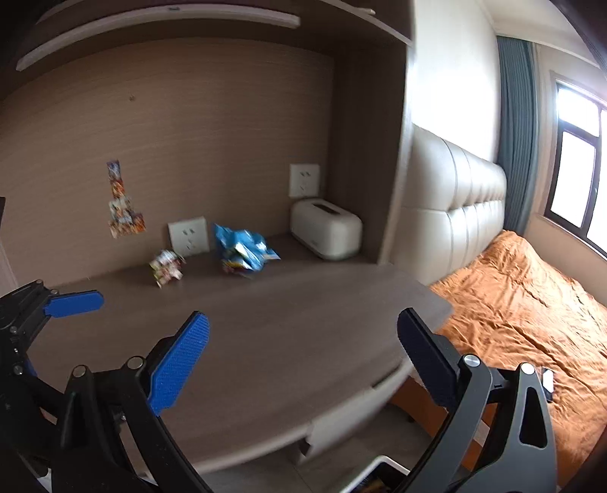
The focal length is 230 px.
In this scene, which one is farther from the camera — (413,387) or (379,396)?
(413,387)

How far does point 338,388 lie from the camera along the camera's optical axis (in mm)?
247

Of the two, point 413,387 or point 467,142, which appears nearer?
point 413,387

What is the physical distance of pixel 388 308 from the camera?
385 mm

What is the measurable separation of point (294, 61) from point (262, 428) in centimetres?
66.6

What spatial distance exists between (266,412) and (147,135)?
498 mm

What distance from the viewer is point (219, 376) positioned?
0.816ft

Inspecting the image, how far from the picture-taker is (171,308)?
1.121ft

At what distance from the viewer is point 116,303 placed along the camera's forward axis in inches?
12.78

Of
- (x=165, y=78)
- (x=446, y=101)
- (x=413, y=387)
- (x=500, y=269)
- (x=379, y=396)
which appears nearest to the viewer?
(x=165, y=78)

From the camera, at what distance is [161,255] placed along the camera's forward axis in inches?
14.92

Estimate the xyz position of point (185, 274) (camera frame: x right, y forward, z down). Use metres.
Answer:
(-0.237, 0.430, 0.052)

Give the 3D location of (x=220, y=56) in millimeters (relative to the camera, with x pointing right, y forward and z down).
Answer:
(-167, 332, -393)

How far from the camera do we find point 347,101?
0.471 meters

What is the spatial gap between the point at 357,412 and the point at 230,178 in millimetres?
587

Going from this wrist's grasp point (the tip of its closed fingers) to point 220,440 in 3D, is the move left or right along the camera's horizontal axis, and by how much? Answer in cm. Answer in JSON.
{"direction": "left", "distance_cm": 8.7}

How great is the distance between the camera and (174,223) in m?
0.450

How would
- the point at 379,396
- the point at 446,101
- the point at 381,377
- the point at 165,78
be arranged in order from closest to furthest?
the point at 381,377
the point at 165,78
the point at 379,396
the point at 446,101

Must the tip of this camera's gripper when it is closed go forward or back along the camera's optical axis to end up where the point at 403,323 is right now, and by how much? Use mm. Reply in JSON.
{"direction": "back", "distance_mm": 30}

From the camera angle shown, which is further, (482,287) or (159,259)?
(482,287)

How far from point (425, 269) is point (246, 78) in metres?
0.764

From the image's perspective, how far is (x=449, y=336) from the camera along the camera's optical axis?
63.0 cm

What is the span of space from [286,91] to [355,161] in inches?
9.16

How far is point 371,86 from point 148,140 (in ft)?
1.555

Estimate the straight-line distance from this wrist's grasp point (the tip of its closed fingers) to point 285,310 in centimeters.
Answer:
24.9

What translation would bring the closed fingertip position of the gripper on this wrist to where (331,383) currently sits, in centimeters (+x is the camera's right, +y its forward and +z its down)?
(3.4, 12.4, 13.1)

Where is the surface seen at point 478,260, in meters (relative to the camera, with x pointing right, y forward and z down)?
(1.035, 1.083, 0.065)
